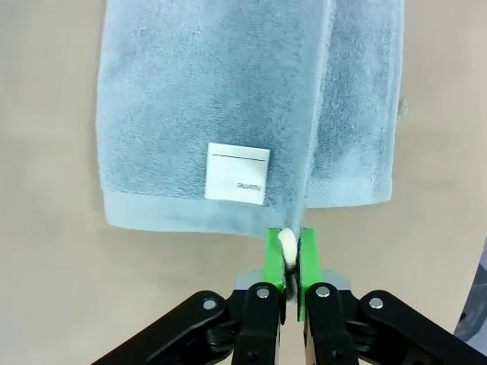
> Tell me how wide the small white rectangular tag at x=238, y=174 is. Report lengths in millimetres. No need to be exact.
The width across the small white rectangular tag at x=238, y=174 works out to 35mm.
